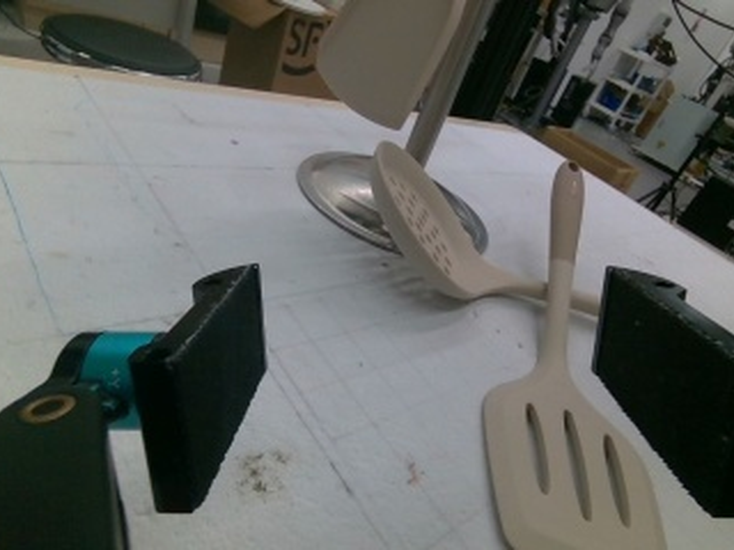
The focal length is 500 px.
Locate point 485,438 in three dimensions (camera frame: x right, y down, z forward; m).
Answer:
(0.050, 0.069, 0.208)

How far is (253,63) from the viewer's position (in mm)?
1759

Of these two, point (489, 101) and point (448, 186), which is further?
point (489, 101)

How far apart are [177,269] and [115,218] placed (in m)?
0.045

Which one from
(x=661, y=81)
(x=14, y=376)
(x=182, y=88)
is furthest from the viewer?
(x=661, y=81)

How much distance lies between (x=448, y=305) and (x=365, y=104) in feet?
0.404

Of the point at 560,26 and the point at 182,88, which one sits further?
the point at 560,26

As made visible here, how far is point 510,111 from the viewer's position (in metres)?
3.431

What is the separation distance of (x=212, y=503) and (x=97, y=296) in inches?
3.87

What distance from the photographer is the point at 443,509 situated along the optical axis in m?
0.174

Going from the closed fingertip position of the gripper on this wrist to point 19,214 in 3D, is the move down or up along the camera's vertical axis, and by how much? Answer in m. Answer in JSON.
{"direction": "up", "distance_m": 0.034}

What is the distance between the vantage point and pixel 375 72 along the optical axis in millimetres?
275

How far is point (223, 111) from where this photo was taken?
1.311 feet

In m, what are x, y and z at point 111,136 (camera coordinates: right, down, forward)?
(-0.155, -0.085, 0.306)

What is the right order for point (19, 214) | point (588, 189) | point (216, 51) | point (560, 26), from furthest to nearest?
point (560, 26) → point (216, 51) → point (588, 189) → point (19, 214)

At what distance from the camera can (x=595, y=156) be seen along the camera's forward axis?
205.4 centimetres

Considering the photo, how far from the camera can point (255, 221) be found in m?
0.285

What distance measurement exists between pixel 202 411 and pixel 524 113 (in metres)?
3.671

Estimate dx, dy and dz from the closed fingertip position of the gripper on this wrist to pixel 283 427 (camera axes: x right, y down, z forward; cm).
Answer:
(-4.3, 4.7, 6.6)

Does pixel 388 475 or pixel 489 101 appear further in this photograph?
pixel 489 101

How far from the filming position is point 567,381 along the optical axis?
0.258m

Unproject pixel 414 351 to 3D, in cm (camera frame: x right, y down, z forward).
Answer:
(2.3, 3.7, 23.8)

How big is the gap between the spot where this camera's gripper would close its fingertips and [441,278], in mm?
144

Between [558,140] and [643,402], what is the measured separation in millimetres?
2315

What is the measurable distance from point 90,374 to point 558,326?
0.839ft

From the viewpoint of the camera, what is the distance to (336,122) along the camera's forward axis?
1.560 feet

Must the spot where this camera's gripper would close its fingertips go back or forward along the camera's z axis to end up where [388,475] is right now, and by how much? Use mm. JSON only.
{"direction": "forward", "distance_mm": 65}
